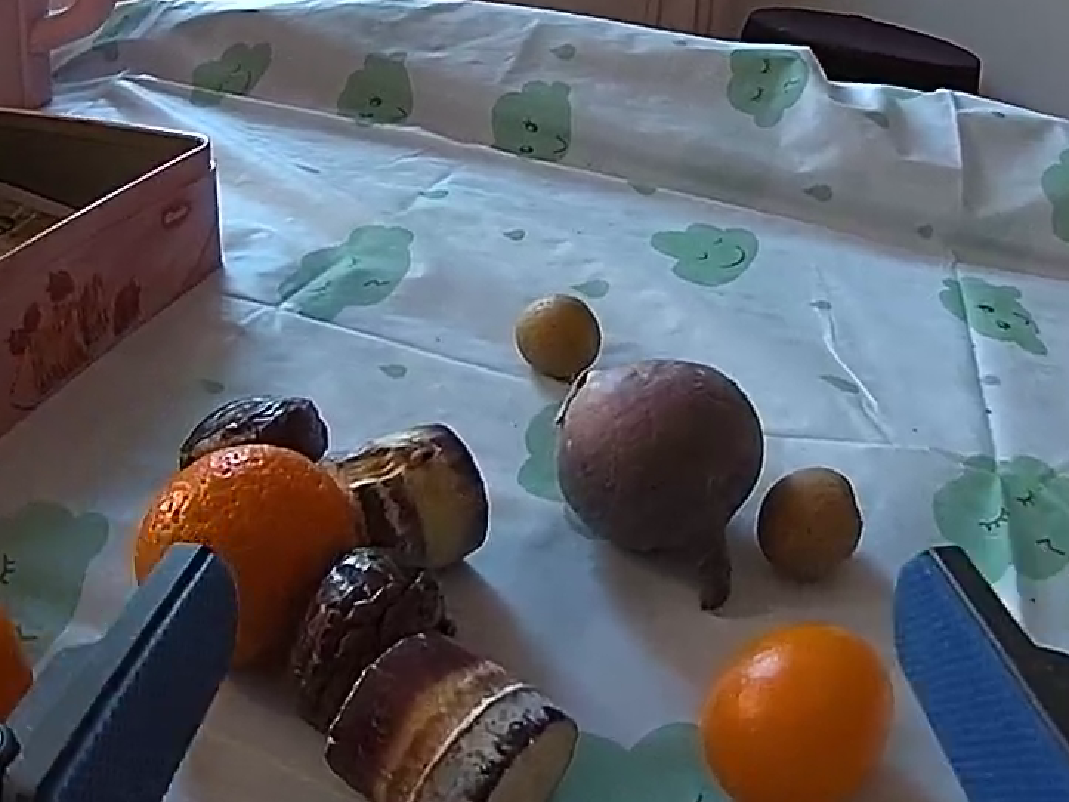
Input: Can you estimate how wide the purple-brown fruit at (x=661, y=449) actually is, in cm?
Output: 4.5 centimetres
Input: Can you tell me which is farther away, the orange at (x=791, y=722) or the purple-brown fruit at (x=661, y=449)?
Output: the purple-brown fruit
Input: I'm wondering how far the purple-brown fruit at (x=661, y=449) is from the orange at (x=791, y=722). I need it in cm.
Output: 7.0 centimetres
